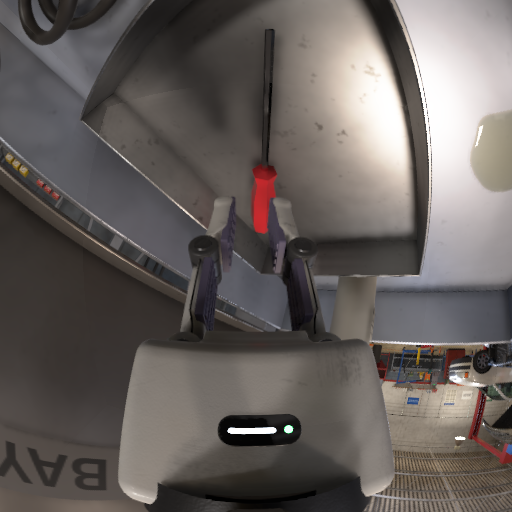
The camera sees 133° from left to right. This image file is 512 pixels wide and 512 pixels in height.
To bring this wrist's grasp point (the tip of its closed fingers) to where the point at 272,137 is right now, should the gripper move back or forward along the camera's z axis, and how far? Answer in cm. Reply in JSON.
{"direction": "forward", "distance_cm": 2.9}

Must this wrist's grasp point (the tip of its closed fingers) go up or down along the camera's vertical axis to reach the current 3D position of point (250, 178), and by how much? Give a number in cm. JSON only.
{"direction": "up", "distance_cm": 6.1}

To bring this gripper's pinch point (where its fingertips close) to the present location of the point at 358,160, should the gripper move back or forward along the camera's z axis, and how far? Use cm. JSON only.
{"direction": "forward", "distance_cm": 2.2}

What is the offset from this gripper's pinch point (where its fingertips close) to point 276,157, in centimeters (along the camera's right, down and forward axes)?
(2.1, -6.9, 4.8)

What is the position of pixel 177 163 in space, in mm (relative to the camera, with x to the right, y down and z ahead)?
(-83, -98, 209)

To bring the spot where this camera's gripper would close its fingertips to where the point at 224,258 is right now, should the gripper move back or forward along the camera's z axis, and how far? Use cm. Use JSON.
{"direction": "back", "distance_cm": 2.1}

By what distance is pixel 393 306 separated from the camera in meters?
0.345

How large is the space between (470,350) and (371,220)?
1105.4cm

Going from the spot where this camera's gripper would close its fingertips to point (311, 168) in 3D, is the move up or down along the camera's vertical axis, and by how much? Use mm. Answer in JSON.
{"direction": "up", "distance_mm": 59}

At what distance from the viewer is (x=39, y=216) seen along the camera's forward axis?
5.62 inches

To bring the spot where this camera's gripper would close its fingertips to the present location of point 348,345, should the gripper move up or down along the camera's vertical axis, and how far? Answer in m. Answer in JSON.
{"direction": "down", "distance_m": 0.045}

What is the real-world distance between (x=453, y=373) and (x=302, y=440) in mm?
7265

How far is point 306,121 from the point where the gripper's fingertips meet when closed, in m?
0.092

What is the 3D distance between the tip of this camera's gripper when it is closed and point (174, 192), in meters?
0.117

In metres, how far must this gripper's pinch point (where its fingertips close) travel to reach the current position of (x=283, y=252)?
0.033

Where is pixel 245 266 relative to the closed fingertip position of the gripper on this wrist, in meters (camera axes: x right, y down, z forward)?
(-0.015, 0.037, 0.232)

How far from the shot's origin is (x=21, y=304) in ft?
0.372

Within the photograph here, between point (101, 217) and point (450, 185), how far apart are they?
1.105 ft

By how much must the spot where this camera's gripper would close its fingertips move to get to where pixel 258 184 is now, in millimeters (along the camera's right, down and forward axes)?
(5, -47, 60)

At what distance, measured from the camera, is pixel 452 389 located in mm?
6129
